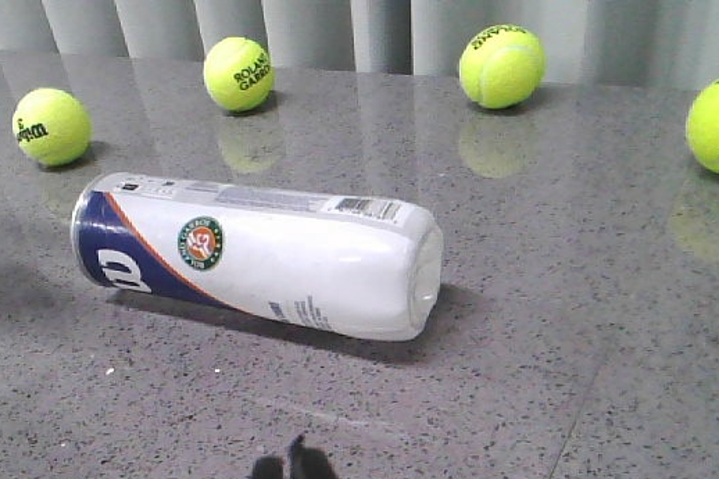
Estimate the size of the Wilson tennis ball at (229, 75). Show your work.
Physical size ≈ 6.3 cm
Edges: (206, 83), (270, 64)
Size in pixels = √((270 - 206)² + (83 - 64)²) = 67 px
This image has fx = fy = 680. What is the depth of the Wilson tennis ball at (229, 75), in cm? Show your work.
Depth = focal length · physical size / size in pixels = 680 · 6.3 / 67 = 63.9 cm
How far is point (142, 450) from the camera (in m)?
0.328
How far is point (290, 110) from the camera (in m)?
0.665
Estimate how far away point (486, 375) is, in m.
0.336
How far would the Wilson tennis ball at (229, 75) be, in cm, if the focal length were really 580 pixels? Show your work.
Depth = focal length · physical size / size in pixels = 580 · 6.3 / 67 = 54.5 cm
